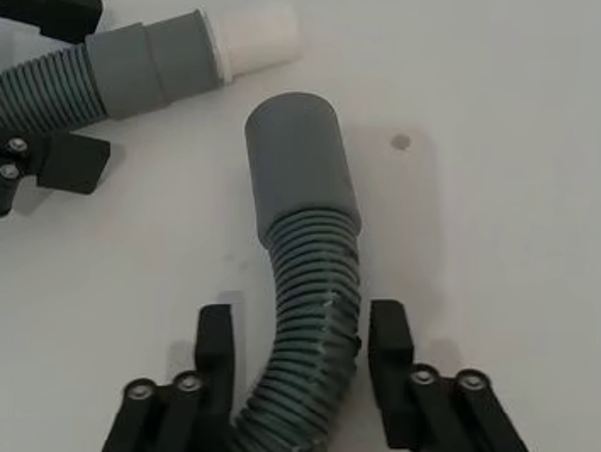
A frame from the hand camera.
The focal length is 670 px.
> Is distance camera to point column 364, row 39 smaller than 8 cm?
nope
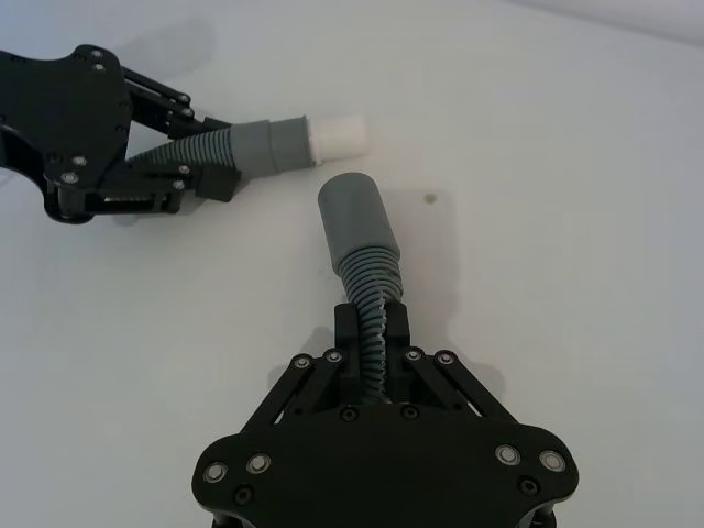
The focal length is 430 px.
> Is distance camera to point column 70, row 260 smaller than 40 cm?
yep
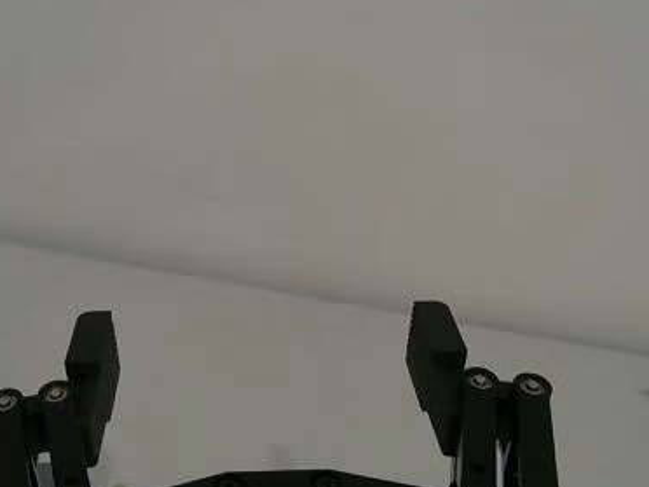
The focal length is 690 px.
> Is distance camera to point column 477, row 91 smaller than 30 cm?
nope
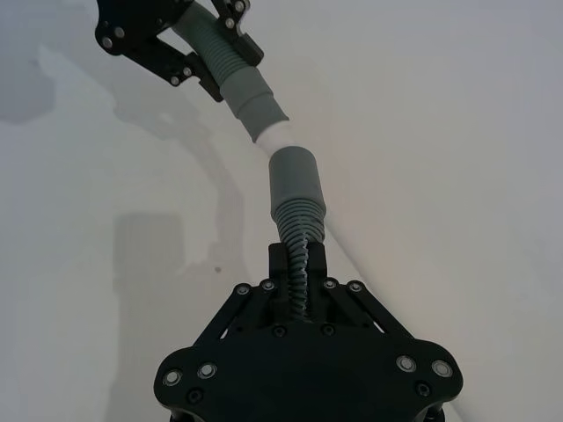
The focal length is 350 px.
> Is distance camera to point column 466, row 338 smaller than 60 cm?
yep
